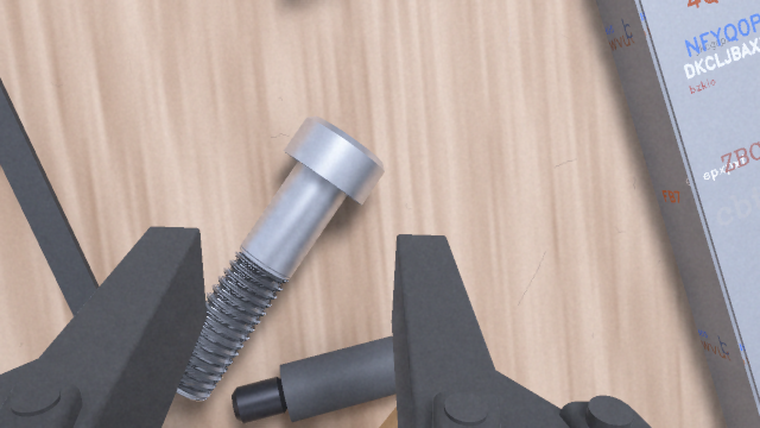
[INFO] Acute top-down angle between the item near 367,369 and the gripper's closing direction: 14 degrees
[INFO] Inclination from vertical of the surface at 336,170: 86 degrees
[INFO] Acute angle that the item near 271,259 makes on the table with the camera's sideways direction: 55 degrees
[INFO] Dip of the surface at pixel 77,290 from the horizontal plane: 0 degrees
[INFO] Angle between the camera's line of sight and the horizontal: 80 degrees
